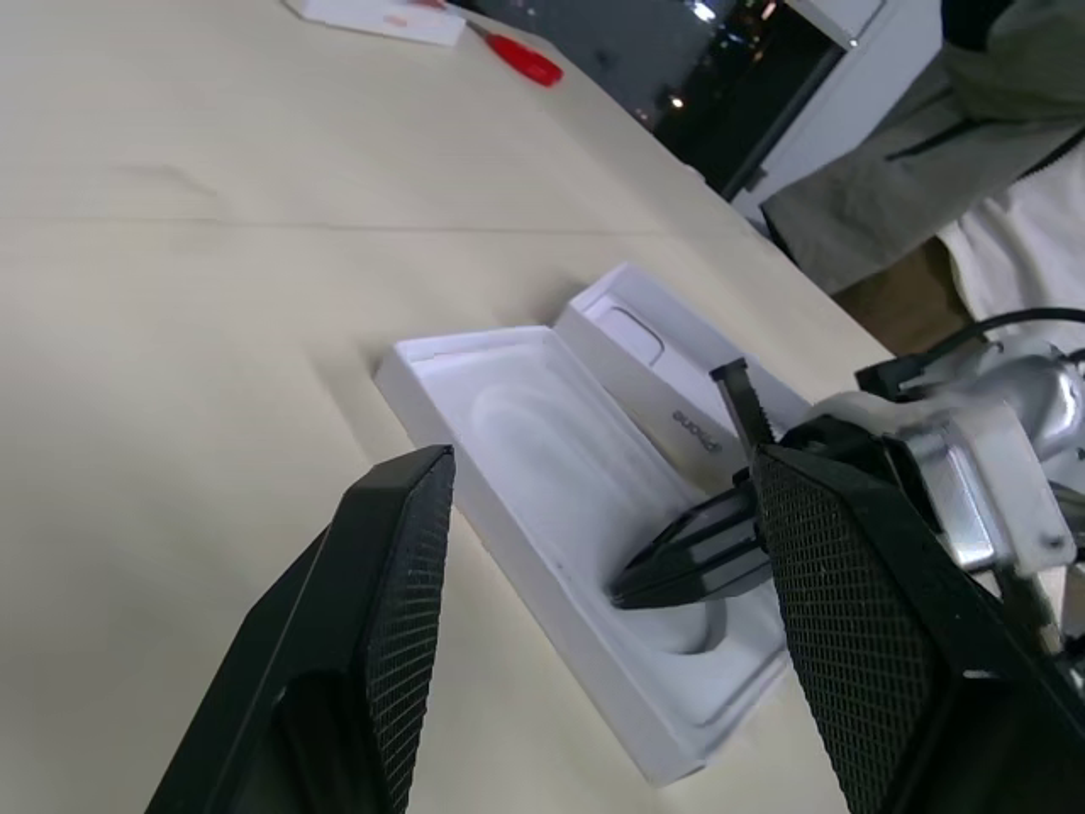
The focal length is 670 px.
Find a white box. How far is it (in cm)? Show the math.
Pixel: (567, 490)
Opposite edges: (467, 334), (736, 722)
Size in the image = √((736 - 467)² + (722 - 334)²) = 472 px
True size ≈ 18.1 cm
Depth = focal length × true size / size in the image = 670 × 18.1 / 472 = 25.7 cm
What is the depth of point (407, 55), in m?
0.55
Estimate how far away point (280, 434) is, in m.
0.22
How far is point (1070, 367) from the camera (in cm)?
23.3
